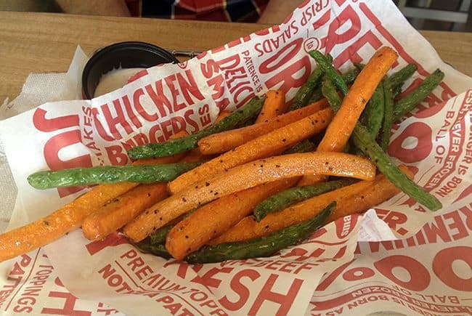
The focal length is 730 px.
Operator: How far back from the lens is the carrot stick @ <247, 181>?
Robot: 34.8 centimeters
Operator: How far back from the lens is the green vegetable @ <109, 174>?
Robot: 35.0 centimeters
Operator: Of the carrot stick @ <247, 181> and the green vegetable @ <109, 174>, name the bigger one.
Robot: the carrot stick
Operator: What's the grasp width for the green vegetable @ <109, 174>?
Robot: 0.8 centimeters
